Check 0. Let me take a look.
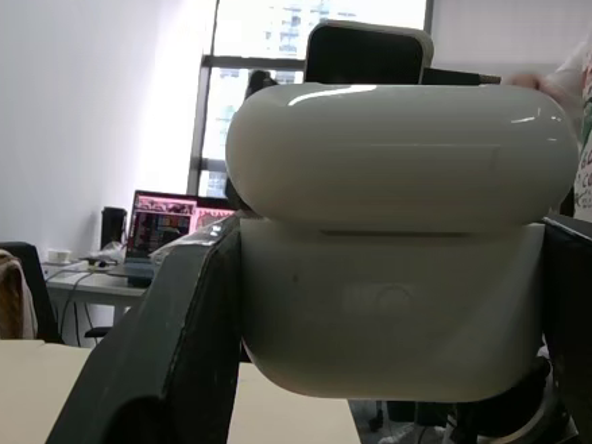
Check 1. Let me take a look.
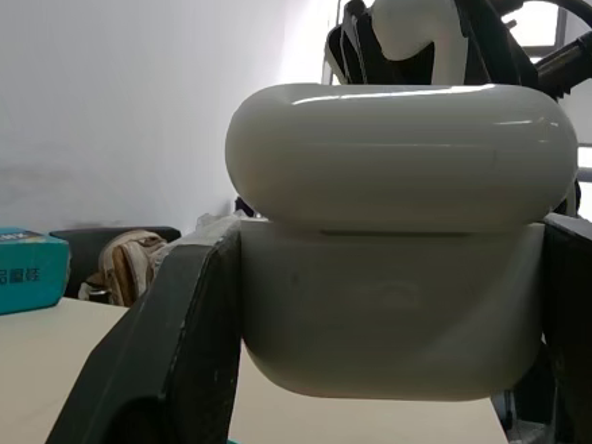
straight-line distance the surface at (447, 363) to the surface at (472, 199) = 0.03 metres.
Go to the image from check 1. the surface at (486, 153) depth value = 0.07 metres.
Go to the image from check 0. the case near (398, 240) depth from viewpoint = 0.09 metres.
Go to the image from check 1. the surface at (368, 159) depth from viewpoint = 0.08 metres.
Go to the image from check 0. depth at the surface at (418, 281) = 0.09 metres.
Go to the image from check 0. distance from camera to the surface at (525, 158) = 0.07 metres.
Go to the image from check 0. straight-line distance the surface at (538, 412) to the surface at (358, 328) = 0.24 metres.
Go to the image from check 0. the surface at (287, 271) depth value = 0.09 metres.
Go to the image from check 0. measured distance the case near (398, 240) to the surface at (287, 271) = 0.02 metres.
